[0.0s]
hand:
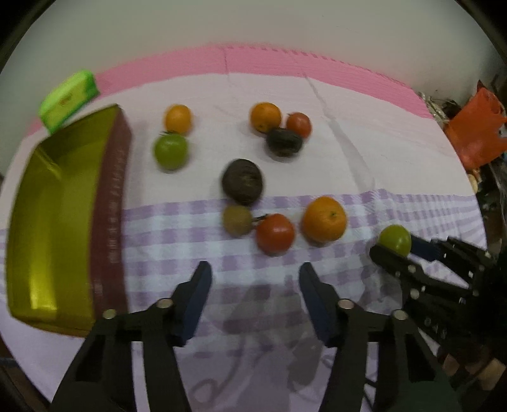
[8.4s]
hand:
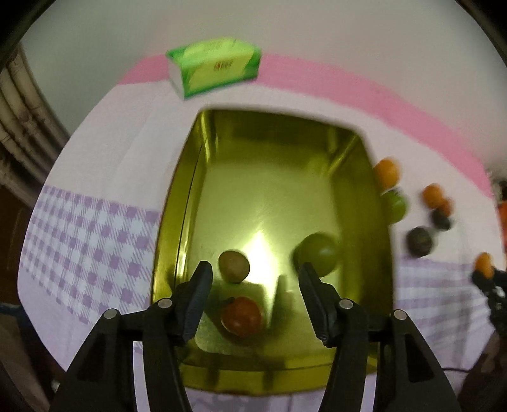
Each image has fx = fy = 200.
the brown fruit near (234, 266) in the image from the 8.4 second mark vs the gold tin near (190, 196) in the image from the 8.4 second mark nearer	the brown fruit
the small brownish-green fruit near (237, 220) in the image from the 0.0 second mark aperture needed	0.025 m
